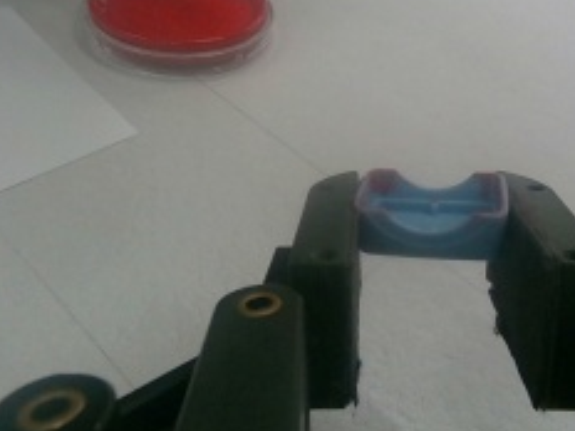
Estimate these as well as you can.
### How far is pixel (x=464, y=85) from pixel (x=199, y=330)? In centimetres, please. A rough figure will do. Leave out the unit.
17

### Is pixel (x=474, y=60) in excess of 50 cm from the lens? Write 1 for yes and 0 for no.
0

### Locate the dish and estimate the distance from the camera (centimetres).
(x=177, y=8), 24 cm

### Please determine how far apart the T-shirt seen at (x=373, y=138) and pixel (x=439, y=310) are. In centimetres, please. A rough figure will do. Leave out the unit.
T-shirt not found.

